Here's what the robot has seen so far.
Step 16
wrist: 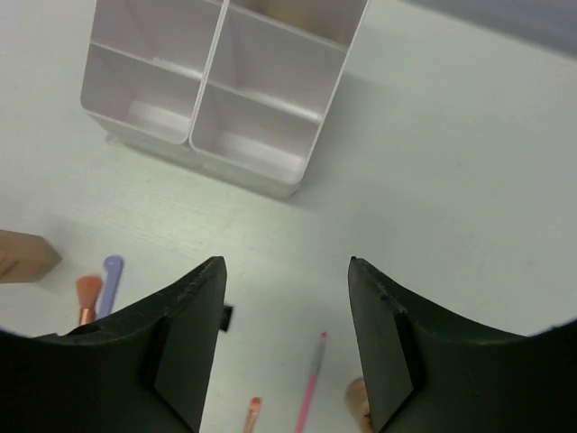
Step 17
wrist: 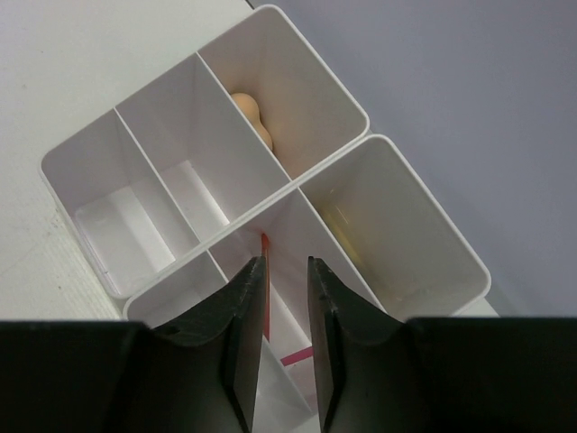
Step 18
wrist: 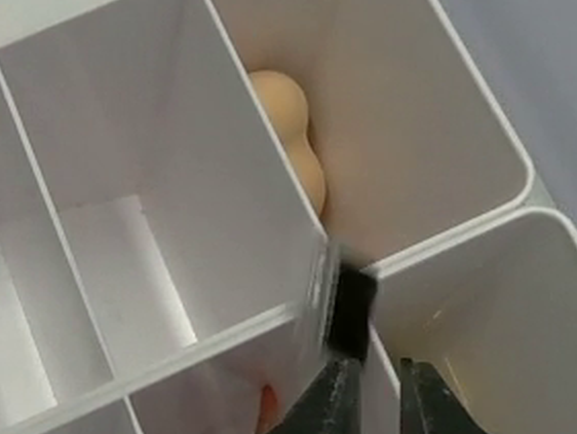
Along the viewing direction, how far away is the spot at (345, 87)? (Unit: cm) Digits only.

24.8

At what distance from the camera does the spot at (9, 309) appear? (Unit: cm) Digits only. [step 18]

27.0

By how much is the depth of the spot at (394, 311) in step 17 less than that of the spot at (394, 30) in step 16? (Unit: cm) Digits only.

16.4

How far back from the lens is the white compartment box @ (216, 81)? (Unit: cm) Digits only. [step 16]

28.6

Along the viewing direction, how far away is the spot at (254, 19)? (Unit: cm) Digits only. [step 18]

24.3

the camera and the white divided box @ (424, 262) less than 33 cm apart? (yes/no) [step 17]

Yes

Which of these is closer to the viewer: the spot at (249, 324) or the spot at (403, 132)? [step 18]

spot at (249, 324)

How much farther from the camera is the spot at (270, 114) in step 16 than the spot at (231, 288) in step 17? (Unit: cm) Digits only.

17.9

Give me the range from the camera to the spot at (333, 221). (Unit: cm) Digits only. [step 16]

34.9

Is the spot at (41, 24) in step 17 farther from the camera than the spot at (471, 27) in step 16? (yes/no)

No

